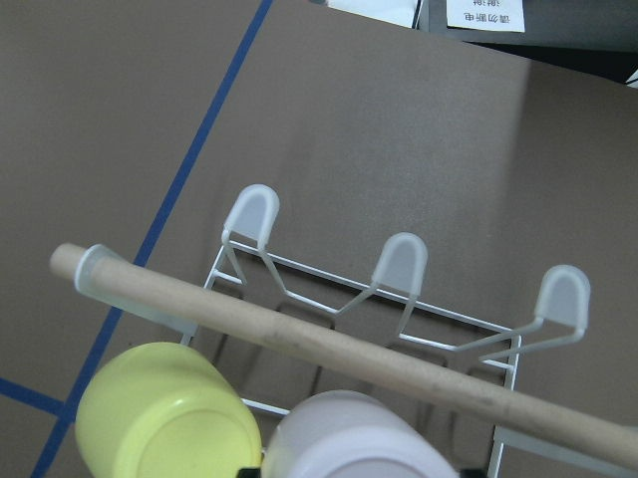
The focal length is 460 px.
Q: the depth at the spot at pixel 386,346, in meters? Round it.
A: About 0.34 meters.
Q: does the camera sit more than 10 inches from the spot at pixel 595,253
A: Yes.
